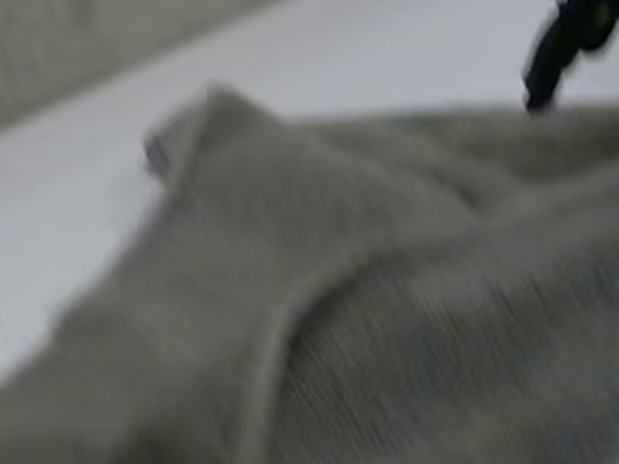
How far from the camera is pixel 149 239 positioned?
0.449 metres

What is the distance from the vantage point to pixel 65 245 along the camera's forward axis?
0.482m

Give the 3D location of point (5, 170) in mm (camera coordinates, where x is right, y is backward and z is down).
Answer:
(-234, -627, -47)

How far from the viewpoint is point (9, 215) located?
0.544 meters

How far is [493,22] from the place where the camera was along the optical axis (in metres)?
0.682

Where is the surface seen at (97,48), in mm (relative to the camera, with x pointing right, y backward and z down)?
(-197, -768, -171)

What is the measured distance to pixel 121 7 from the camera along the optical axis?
0.774 m

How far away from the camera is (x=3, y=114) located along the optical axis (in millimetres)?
722

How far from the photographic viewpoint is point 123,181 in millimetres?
550

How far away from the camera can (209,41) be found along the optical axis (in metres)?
0.814

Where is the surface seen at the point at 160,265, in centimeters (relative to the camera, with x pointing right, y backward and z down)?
(-7.5, -41.8, 1.7)

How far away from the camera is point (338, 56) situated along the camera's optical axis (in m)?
0.684
